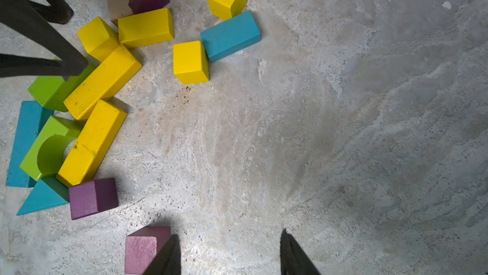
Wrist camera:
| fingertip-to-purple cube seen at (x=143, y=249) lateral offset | 0.074 meters left |
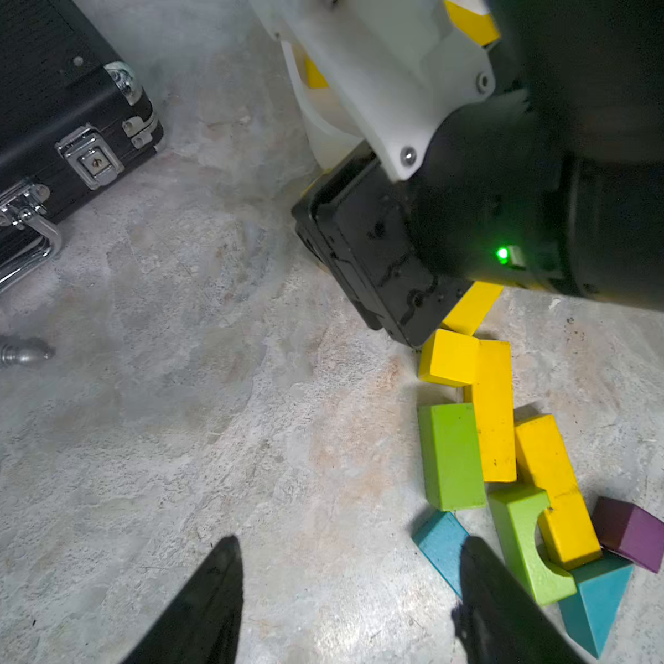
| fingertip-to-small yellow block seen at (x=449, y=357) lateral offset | 0.065 meters right |
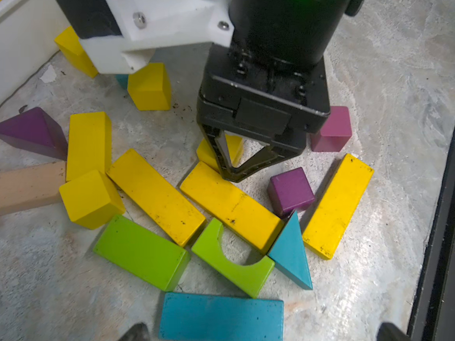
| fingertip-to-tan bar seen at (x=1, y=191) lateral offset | 0.208 meters left |
